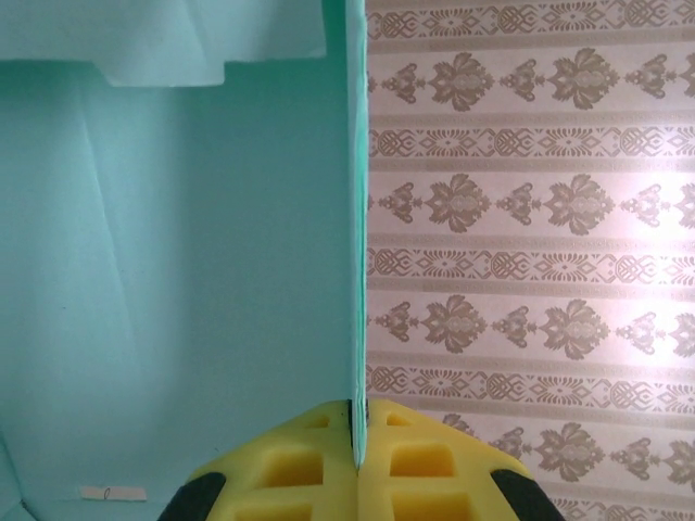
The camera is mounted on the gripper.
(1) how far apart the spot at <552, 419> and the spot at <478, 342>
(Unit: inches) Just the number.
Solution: 4.8
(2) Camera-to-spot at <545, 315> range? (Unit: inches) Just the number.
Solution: 19.1
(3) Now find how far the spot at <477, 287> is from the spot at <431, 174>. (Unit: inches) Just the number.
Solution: 5.6
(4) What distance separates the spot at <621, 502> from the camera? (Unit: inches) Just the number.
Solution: 18.7
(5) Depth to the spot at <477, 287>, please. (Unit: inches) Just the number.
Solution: 19.5
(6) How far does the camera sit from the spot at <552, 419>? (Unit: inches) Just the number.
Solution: 19.1
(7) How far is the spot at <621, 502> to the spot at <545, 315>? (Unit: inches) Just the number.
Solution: 8.9
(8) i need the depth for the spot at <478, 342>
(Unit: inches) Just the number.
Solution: 19.5
